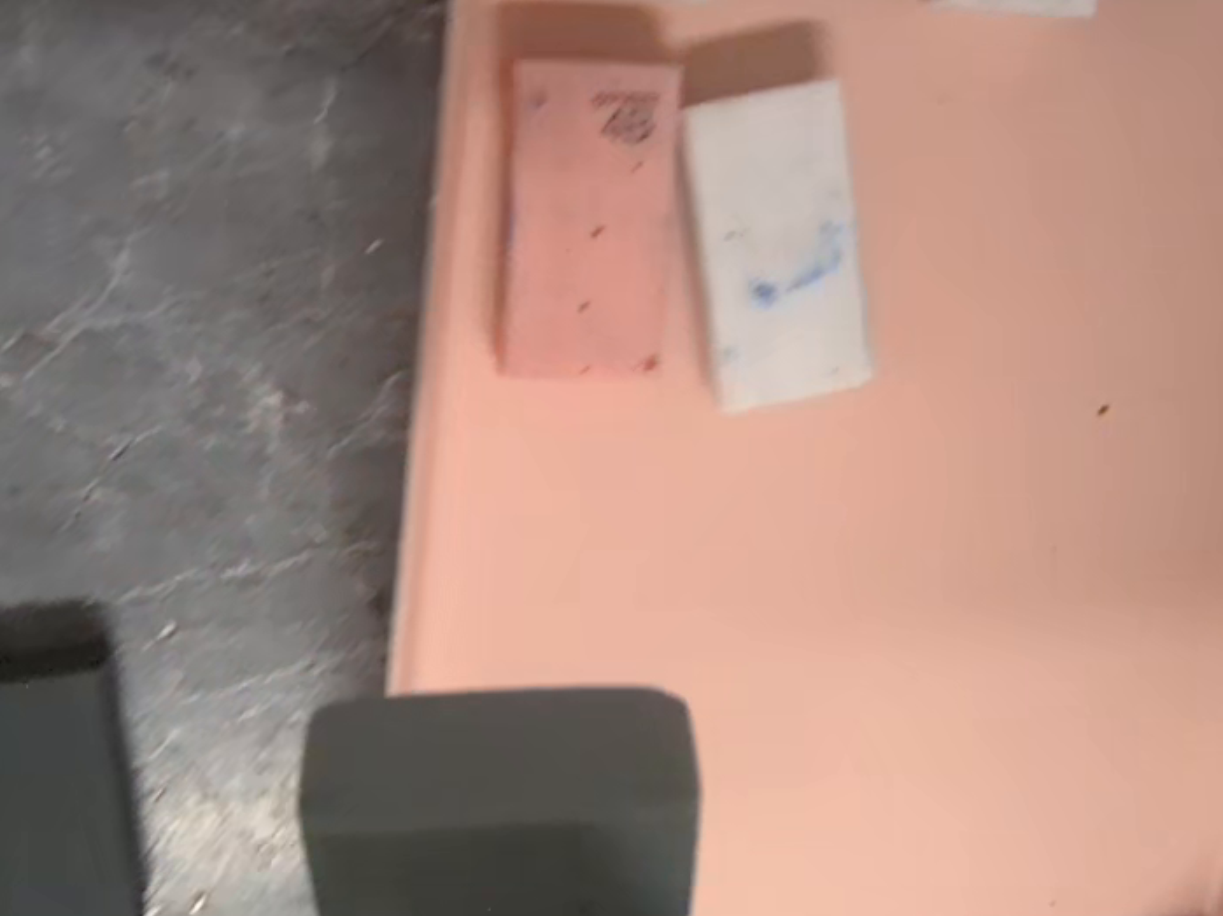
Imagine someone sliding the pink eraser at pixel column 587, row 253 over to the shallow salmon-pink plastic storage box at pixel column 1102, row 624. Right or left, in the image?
Right.

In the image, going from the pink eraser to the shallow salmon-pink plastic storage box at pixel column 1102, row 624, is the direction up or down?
Down.

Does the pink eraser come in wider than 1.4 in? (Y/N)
N.

